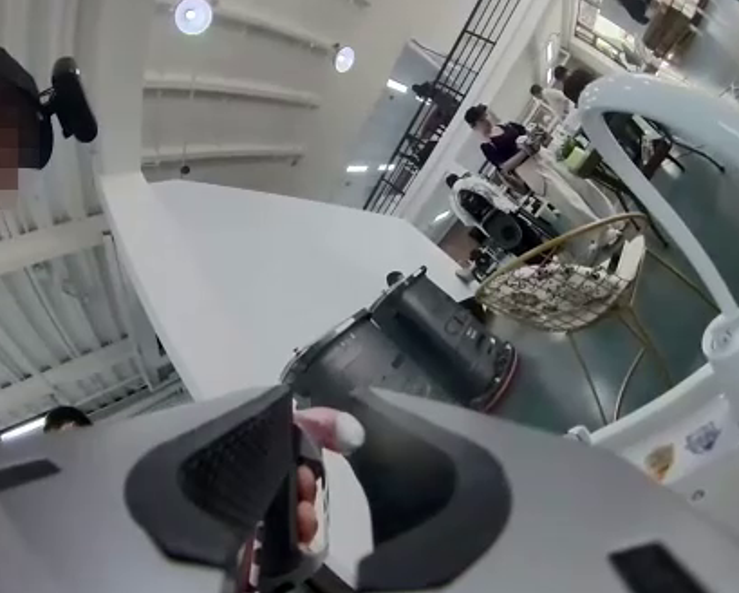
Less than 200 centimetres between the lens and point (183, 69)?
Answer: No
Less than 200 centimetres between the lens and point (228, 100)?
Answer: No
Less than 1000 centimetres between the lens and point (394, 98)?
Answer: Yes
